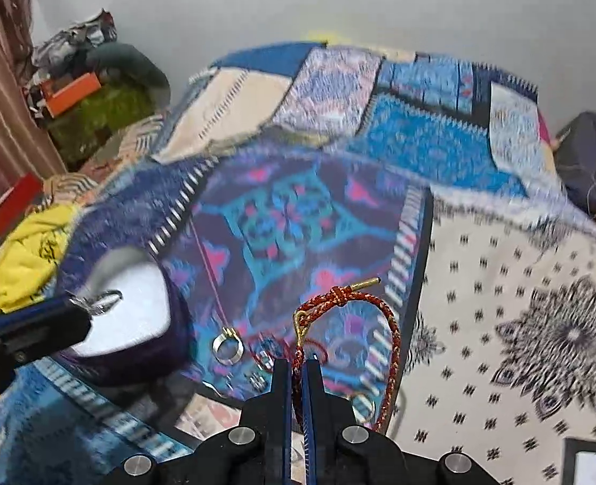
For pixel (236, 45) versus pixel (467, 178), closer to the camera is pixel (467, 178).
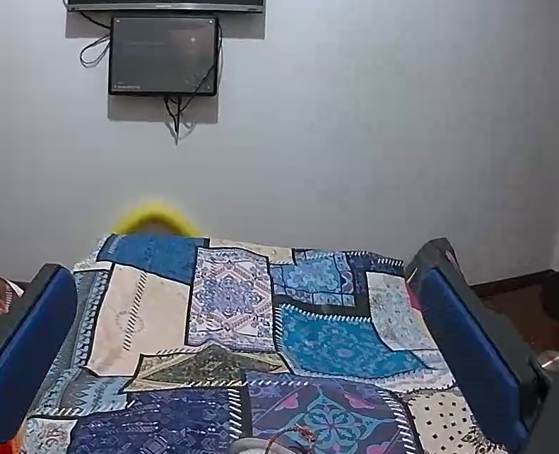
For pixel (399, 246) versus pixel (212, 126), closer to the camera is pixel (212, 126).
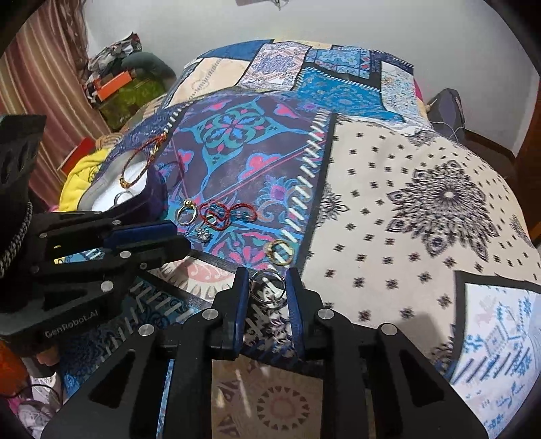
For pixel (151, 145) versus pixel (440, 229), closer to the camera is pixel (440, 229).
